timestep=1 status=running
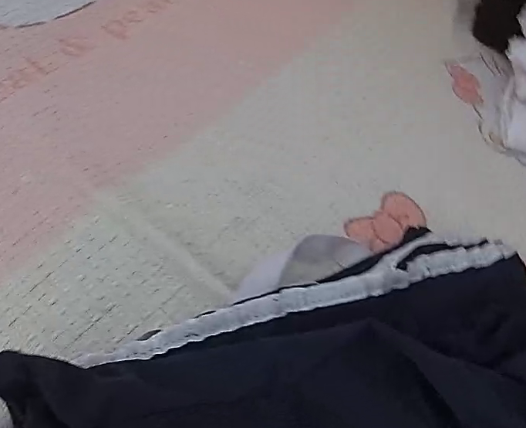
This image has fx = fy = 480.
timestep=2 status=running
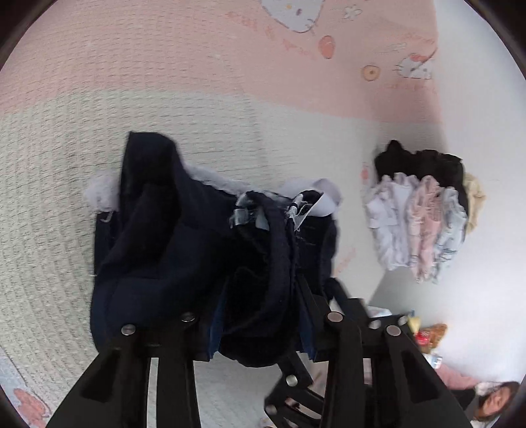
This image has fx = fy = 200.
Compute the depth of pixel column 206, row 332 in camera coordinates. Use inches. 2.6
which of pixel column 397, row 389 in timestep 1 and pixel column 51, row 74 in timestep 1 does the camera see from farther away pixel column 51, row 74 in timestep 1
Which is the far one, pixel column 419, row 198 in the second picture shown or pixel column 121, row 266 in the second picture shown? pixel column 419, row 198 in the second picture shown
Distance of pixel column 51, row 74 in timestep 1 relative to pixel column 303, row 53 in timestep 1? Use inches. 7.6
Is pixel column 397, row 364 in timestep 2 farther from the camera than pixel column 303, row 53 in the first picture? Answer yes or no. no
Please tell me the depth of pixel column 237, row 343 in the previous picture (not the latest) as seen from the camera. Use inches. 7.4
